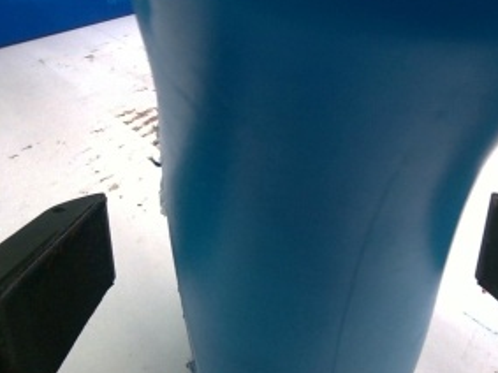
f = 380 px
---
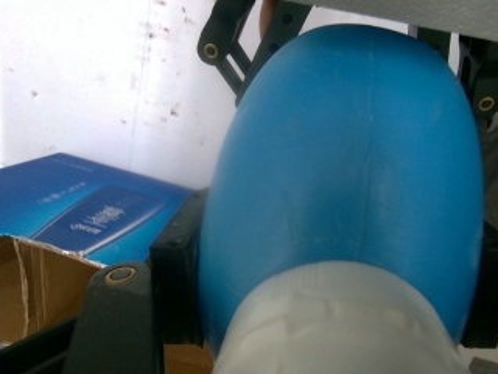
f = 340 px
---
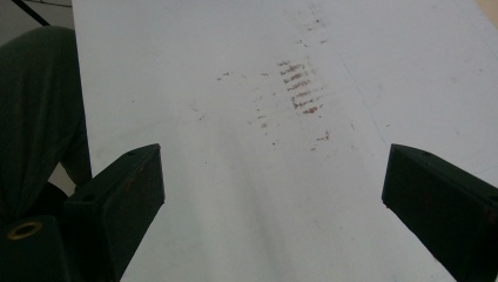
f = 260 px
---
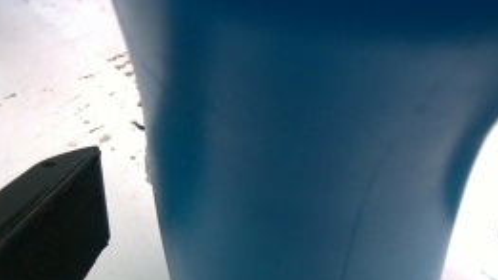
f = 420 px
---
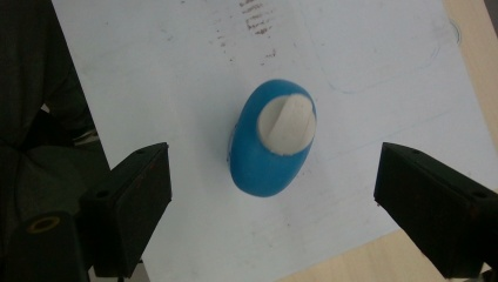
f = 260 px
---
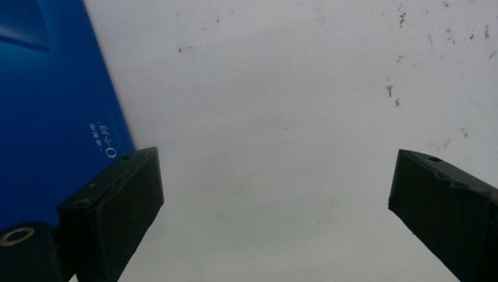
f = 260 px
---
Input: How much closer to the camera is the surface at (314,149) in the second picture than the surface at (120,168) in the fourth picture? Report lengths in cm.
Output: 14.2 cm.
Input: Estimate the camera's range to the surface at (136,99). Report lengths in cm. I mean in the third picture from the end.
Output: 24.5 cm.
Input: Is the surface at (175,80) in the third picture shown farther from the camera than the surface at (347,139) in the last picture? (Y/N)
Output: Y.
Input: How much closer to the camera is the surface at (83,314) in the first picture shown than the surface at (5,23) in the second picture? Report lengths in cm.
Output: 29.1 cm.
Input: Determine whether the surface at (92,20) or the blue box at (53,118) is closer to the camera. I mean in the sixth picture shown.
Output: The blue box at (53,118).
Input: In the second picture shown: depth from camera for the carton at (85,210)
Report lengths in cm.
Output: 29.5 cm.
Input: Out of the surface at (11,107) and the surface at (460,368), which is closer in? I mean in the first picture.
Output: The surface at (460,368).
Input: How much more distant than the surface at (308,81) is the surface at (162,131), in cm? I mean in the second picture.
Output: 30.8 cm.
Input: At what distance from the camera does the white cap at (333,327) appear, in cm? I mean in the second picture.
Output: 4.5 cm.
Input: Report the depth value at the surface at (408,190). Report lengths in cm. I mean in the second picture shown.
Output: 5.9 cm.
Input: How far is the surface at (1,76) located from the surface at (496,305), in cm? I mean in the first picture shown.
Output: 38.4 cm.
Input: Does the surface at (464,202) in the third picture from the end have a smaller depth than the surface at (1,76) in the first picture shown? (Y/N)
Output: Y.
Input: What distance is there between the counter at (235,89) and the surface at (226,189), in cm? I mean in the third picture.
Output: 11.3 cm.
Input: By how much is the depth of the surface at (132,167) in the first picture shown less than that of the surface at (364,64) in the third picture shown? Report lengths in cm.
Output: 6.9 cm.
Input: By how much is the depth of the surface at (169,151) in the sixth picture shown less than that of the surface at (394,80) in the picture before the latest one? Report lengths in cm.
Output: 16.4 cm.
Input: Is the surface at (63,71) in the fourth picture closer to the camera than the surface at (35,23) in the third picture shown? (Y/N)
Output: Y.
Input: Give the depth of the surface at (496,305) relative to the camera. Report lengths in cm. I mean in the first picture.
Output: 16.2 cm.
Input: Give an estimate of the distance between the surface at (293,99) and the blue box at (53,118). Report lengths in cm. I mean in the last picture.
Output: 13.8 cm.
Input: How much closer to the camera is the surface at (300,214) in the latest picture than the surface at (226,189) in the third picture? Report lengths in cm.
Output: 6.2 cm.
